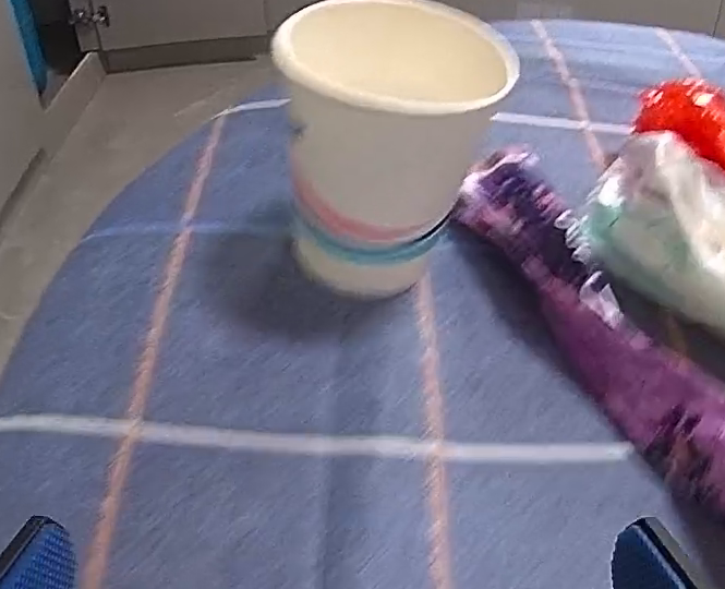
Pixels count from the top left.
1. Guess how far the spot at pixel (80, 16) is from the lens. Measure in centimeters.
159.8 cm
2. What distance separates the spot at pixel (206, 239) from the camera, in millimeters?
252 mm
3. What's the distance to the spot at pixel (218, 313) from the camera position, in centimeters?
22.5 cm
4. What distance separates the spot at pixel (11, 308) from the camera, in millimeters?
1096 mm
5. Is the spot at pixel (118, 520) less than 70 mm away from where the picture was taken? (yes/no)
No
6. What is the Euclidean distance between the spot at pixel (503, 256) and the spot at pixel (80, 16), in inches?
68.3 in
